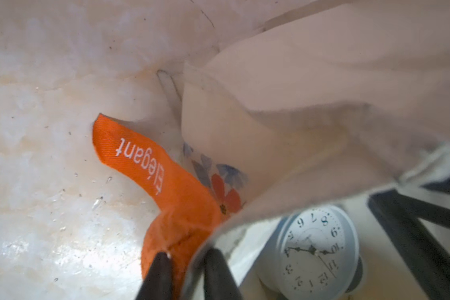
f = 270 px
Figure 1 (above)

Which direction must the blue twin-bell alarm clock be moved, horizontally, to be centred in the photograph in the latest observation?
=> left
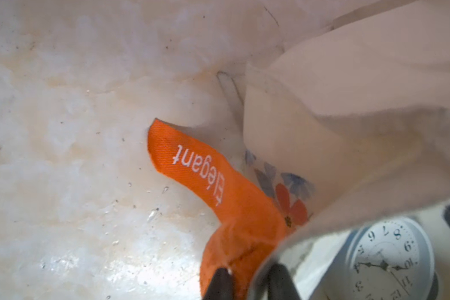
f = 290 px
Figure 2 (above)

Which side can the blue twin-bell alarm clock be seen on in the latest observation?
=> right
